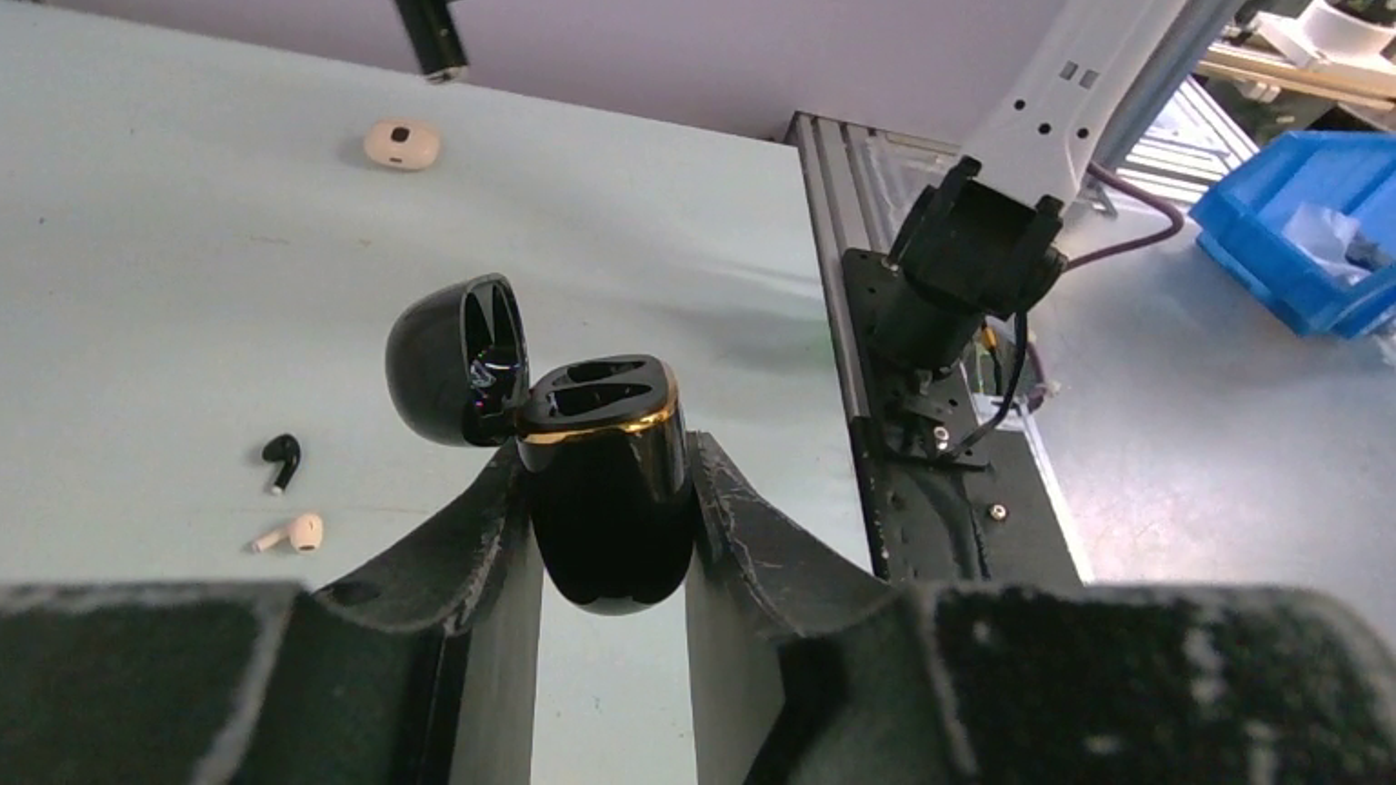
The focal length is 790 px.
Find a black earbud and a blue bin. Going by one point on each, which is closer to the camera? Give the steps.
Black earbud: pixel (280, 453), depth ≈ 40.1 cm
Blue bin: pixel (1329, 168), depth ≈ 71.1 cm
Comparison: 40.1 < 71.1
Closer: black earbud
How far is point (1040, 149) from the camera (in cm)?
41.4
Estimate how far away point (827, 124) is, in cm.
75.6
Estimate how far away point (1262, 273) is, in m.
0.674
